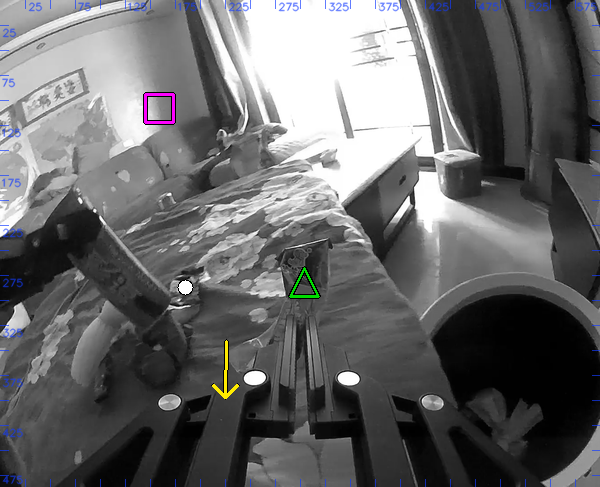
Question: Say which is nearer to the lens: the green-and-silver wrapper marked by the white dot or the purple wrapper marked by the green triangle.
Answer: purple wrapper

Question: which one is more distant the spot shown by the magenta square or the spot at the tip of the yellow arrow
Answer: spot shown by the magenta square

